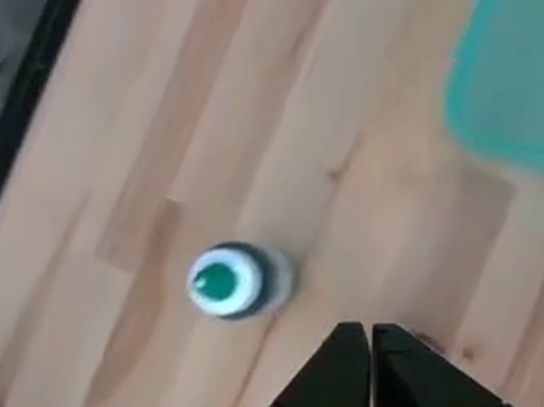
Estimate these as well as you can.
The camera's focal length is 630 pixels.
**Question:** Which has more distance from the camera: the surface at [240, 396] or the green-topped food coloring bottle near [227, 283]?
**Answer:** surface at [240, 396]

**Question:** So how far away from us is the surface at [449, 76] in this picture, in mm?
**Answer:** 344

**Question:** Find the distance between the surface at [406, 176] and the camera. Answer in mm.
**Answer:** 343

